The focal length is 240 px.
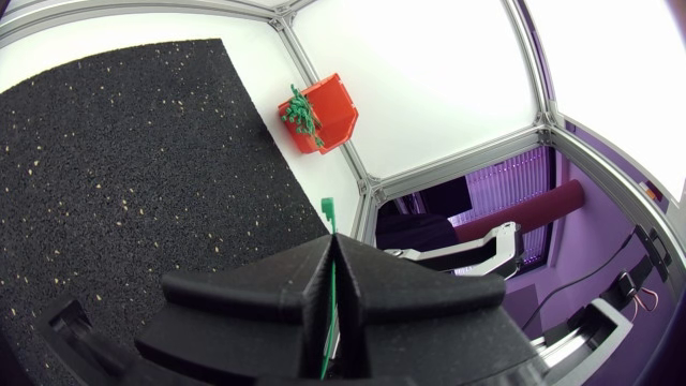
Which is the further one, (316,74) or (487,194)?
(487,194)

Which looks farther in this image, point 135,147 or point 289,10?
point 289,10

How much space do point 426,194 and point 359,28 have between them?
1663 mm

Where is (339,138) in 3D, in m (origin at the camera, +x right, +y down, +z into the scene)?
(0.015, -0.084, 0.564)

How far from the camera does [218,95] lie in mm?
360

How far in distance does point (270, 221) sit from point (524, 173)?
3.076 meters

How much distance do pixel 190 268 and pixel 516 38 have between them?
0.996 metres

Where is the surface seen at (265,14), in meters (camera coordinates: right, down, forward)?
(-0.194, -0.460, 0.569)

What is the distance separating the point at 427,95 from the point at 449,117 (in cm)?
10.7

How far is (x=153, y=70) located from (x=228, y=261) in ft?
0.931

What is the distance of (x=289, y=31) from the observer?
68.7 centimetres

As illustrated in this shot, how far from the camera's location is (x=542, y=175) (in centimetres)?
220.7

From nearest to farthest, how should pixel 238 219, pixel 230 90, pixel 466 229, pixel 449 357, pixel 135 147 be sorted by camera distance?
pixel 449 357 < pixel 135 147 < pixel 238 219 < pixel 230 90 < pixel 466 229

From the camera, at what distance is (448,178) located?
2.625 ft

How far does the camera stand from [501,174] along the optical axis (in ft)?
7.822

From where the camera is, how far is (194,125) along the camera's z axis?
0.985 ft

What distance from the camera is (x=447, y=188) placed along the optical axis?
1931mm

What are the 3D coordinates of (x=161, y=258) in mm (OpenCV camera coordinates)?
(-183, 90, 201)

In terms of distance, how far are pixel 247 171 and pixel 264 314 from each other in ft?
1.193

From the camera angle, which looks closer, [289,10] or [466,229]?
[289,10]

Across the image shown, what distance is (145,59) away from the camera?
0.233m

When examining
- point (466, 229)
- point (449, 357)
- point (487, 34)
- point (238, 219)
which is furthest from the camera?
point (466, 229)

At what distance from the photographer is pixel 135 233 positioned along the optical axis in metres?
0.183
